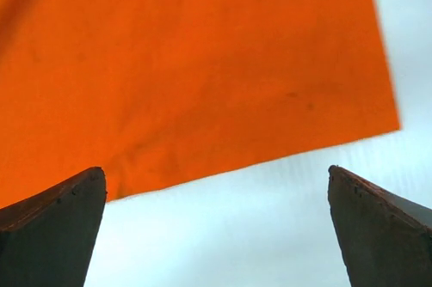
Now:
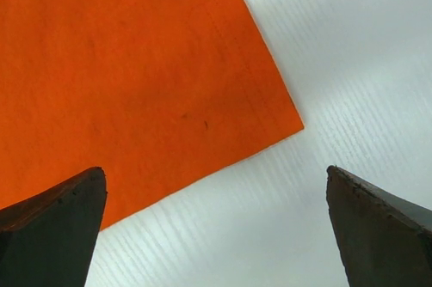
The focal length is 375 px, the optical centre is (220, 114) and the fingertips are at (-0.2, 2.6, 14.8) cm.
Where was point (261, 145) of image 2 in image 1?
[357, 136]
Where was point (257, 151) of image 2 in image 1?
[352, 140]
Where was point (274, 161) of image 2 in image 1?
[367, 153]
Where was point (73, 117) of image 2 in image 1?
[190, 73]
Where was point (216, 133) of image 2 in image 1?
[318, 116]
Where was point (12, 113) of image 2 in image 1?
[135, 58]
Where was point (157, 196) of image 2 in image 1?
[248, 162]
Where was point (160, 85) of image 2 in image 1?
[278, 61]
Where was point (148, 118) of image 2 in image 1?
[259, 88]
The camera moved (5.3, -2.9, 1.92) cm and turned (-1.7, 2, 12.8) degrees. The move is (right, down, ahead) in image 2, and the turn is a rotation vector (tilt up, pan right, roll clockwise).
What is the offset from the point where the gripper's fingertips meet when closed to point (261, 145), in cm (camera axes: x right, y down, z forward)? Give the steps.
Same point in image 1: (357, 136)
Lens distortion: small
Without the rotation = (357, 136) rotated by (1.7, -2, -12.8) degrees = (343, 96)
Disparity in x = 343 - 261 = 82 px
Pixels from centre = 343 - 220 = 123 px
Depth = (focal length · move right - pixels from centre · move ahead) / disparity = (375 · 5.3 - 123 · 1.92) / 82 = (1987.5 - 236.16) / 82 = 1751.34 / 82 = 21.4 cm
Right of the camera = (x - centre x) · depth / focal length = (261 - 220) · 21.4 / 375 = 2.3 cm
Down from the camera = (y - centre y) · depth / focal length = (145 - 114) · 21.4 / 375 = 1.8 cm
From the fingertips = (right, down, depth) - fingertips = (2.3, 1.8, 21.4) - (-0.2, 2.6, 14.8) = (2.5, -0.8, 6.6) cm
Between the fingers? no
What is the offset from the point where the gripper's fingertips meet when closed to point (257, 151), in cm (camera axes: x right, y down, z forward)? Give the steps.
Same point in image 1: (352, 140)
Lens distortion: small
Without the rotation = (352, 140) rotated by (1.7, -2, -12.8) degrees = (339, 101)
Disparity in x = 339 - 257 = 82 px
Pixels from centre = 339 - 220 = 119 px
Depth = (focal length · move right - pixels from centre · move ahead) / disparity = (375 · 5.3 - 119 · 1.92) / 82 = (1987.5 - 228.48) / 82 = 1759.02 / 82 = 21.5 cm
Right of the camera = (x - centre x) · depth / focal length = (257 - 220) · 21.5 / 375 = 2.1 cm
Down from the camera = (y - centre y) · depth / focal length = (151 - 114) · 21.5 / 375 = 2.1 cm
From the fingertips = (right, down, depth) - fingertips = (2.1, 2.1, 21.5) - (-0.2, 2.6, 14.8) = (2.3, -0.5, 6.7) cm
Between the fingers? no
